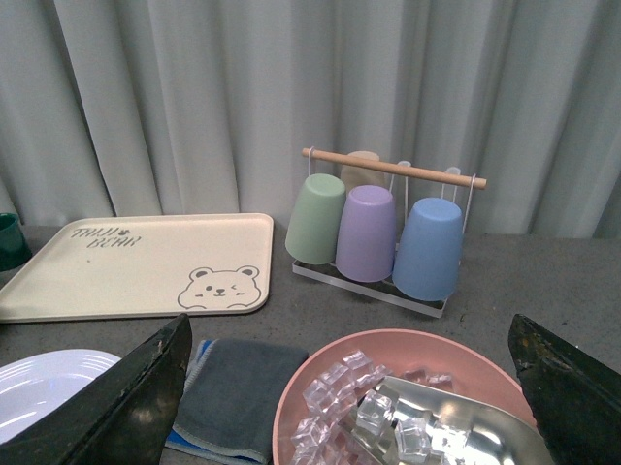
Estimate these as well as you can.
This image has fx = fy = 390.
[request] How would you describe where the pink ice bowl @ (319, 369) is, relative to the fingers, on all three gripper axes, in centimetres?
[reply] 0.1 cm to the left, 19.1 cm down and 15.0 cm forward in the gripper frame.
